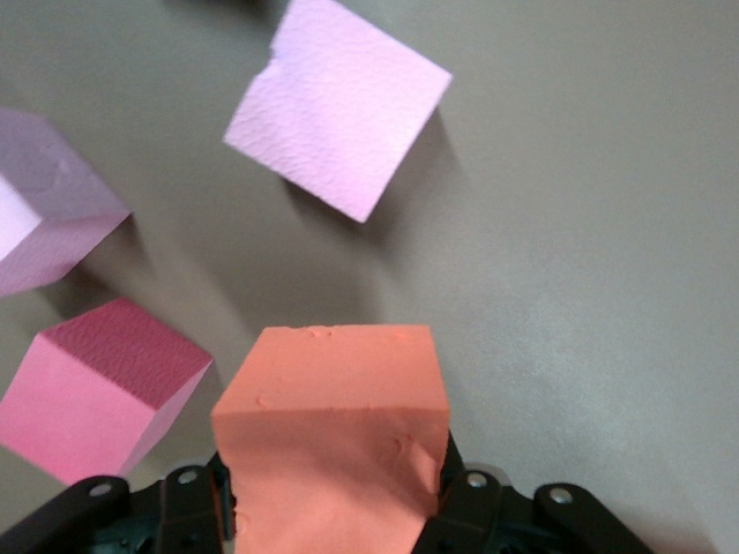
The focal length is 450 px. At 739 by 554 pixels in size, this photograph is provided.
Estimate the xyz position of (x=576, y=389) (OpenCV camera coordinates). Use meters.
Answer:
(0.110, 0.058, 0.239)

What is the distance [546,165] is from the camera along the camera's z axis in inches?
8.47

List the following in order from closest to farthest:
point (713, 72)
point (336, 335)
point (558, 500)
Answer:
point (558, 500)
point (336, 335)
point (713, 72)

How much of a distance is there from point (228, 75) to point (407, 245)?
0.393 ft

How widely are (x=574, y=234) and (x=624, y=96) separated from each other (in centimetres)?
6.7

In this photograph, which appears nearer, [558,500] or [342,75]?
[558,500]

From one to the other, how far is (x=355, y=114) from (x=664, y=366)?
8.09 inches

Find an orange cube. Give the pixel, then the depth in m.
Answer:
(331,444), 0.111 m

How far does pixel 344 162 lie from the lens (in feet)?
0.527

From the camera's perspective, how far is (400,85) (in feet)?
0.504

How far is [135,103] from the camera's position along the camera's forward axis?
22.0cm

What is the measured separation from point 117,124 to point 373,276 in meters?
0.150

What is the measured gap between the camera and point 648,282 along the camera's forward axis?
225mm

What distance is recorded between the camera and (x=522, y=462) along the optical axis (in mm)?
251

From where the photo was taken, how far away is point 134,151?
225 millimetres

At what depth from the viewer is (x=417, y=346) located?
0.464 ft

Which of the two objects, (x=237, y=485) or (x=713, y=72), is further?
(x=713, y=72)

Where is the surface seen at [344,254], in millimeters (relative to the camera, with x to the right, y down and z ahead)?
(-15, -14, 231)
